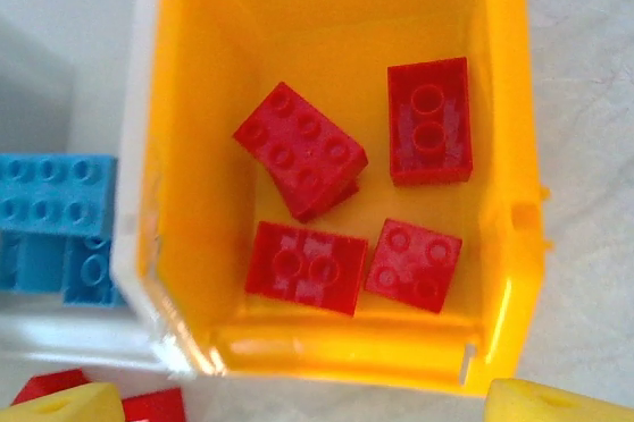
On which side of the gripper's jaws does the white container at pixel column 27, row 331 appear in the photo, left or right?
left
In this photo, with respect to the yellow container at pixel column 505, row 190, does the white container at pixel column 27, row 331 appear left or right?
left
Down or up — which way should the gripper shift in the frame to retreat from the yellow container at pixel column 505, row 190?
down
